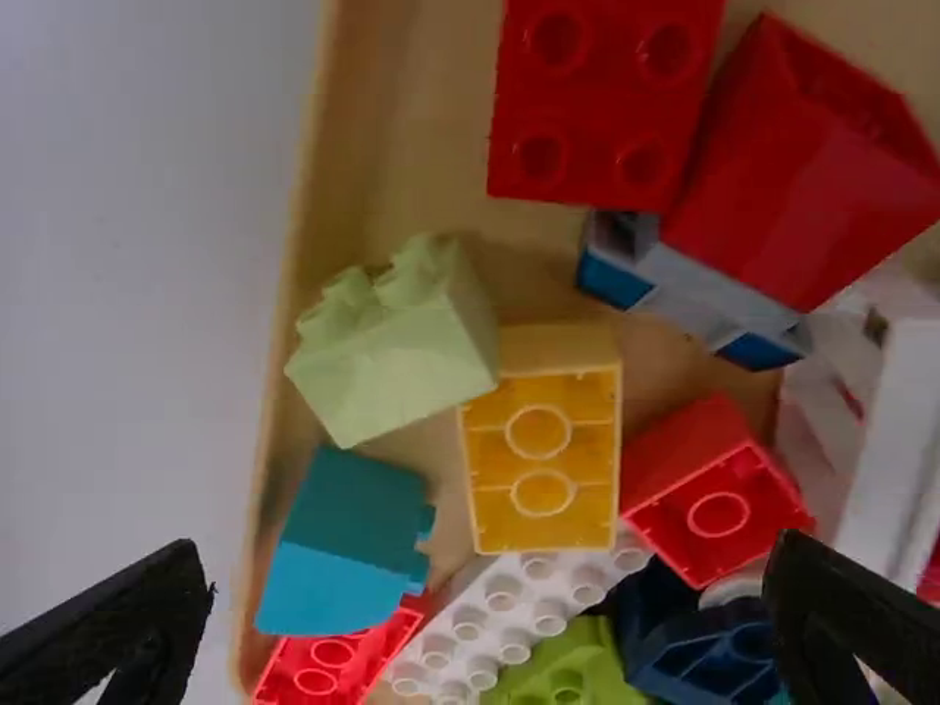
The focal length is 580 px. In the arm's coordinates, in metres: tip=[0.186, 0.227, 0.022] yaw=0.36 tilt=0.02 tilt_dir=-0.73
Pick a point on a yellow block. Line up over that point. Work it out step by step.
Yellow block: at (541, 479)
Going straight down, the gripper lands at: (483, 463)
Gap right in the image ≈ 0.013 m
Gap up in the image ≈ -0.006 m
Image right, in the arm's axes = (cos(yaw), sin(yaw)) = (cos(0.36), sin(0.36)) = (0.936, 0.352)
Image up, in the arm's axes = (-sin(yaw), cos(yaw)) = (-0.352, 0.936)
Move = gap right · image right + gap up · image up = 0.013 · (0.936, 0.352) + (-0.006) · (-0.352, 0.936) = (0.014, -0.001) m
New position = tip + move = (0.186, 0.227) + (0.014, -0.001) = (0.200, 0.226) m
Length of the move = √(0.014² + (-0.001)²) = 0.014 m
Lined up before moving (within 0.02 m)? 0.014 < 0.02, so yes
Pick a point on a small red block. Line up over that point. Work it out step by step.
Small red block: at (717, 485)
Going straight down, the gripper lands at: (483, 463)
Gap right in the image ≈ 0.049 m
Gap up in the image ≈ -0.006 m
Image right, in the arm's axes = (cos(yaw), sin(yaw)) = (cos(0.36), sin(0.36)) = (0.936, 0.352)
Image up, in the arm's axes = (-sin(yaw), cos(yaw)) = (-0.352, 0.936)
Move = gap right · image right + gap up · image up = 0.049 · (0.936, 0.352) + (-0.006) · (-0.352, 0.936) = (0.048, 0.012) m
New position = tip + move = (0.186, 0.227) + (0.048, 0.012) = (0.234, 0.239) m
Length of the move = √(0.048² + 0.012²) = 0.049 m
Lined up before moving (within 0.02 m)? 0.049 ≥ 0.02, so no
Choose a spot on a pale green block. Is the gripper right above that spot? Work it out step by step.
Pale green block: at (400, 345)
Going straight down, the gripper lands at: (483, 463)
Gap right in the image ≈ -0.014 m
Gap up in the image ≈ 0.031 m
Image right, in the arm's axes = (cos(yaw), sin(yaw)) = (cos(0.36), sin(0.36)) = (0.936, 0.352)
Image up, in the arm's axes = (-sin(yaw), cos(yaw)) = (-0.352, 0.936)
Move = gap right · image right + gap up · image up = -0.014 · (0.936, 0.352) + 0.031 · (-0.352, 0.936) = (-0.024, 0.024) m
New position = tip + move = (0.186, 0.227) + (-0.024, 0.024) = (0.162, 0.251) m
Length of the move = √((-0.024)² + 0.024²) = 0.034 m
Lined up (within 0.02 m)? 0.034 ≥ 0.02, so no
